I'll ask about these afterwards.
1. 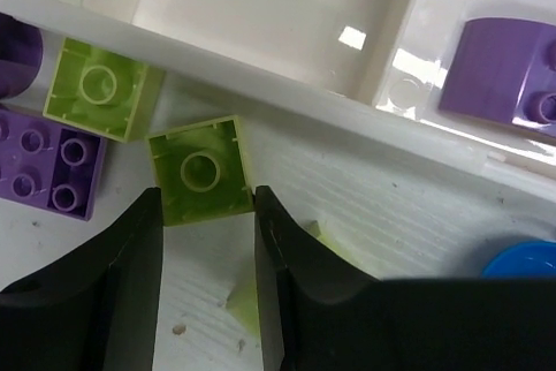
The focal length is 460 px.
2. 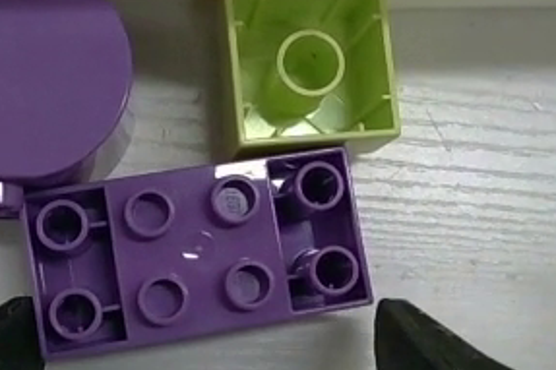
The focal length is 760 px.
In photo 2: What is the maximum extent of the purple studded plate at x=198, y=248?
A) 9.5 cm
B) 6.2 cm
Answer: B)
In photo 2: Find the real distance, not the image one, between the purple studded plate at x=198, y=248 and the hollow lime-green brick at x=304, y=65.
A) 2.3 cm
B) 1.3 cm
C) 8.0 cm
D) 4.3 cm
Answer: D)
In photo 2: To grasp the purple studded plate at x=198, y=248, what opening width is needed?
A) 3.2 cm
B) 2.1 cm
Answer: A)
